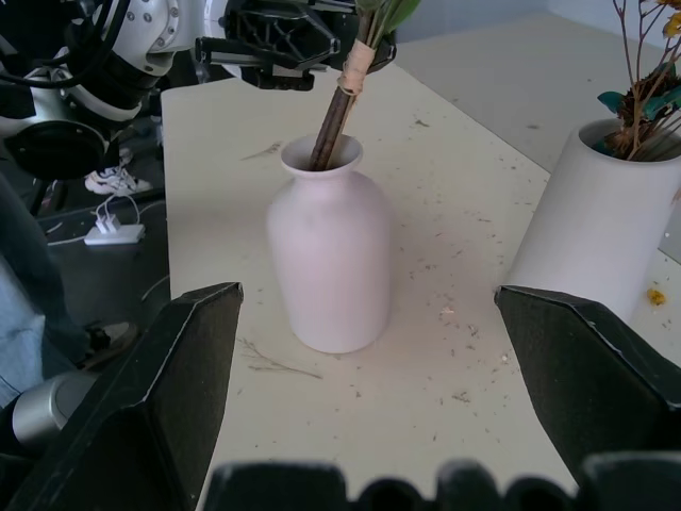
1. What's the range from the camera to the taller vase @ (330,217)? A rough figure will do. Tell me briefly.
23 cm, roughly.
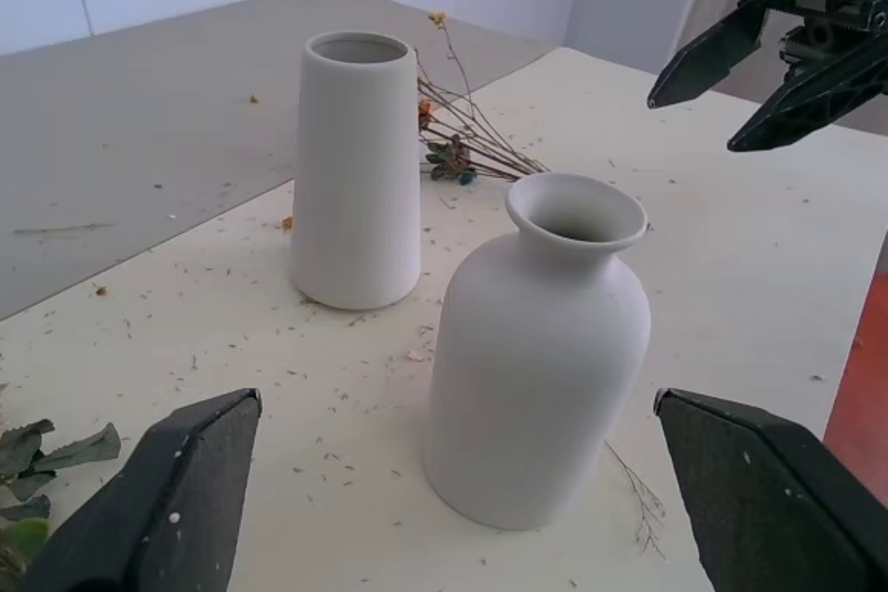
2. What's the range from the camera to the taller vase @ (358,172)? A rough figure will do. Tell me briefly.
30 cm, roughly.
